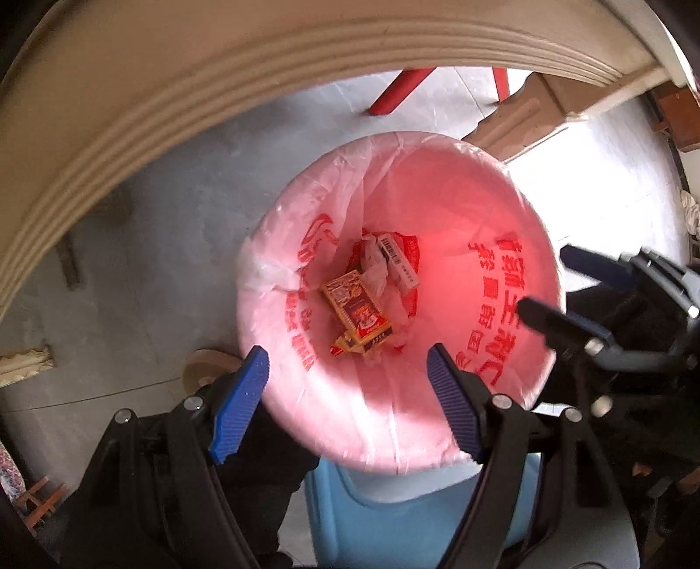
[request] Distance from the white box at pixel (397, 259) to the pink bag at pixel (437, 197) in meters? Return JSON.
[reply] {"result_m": 0.145}
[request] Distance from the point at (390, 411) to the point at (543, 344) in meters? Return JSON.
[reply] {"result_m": 0.159}
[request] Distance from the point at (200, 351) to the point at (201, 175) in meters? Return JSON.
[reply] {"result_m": 0.313}
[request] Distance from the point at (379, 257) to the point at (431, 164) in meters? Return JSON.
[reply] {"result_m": 0.208}
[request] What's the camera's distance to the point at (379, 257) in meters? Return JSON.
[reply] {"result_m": 0.384}
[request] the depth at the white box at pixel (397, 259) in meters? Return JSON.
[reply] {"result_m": 0.372}
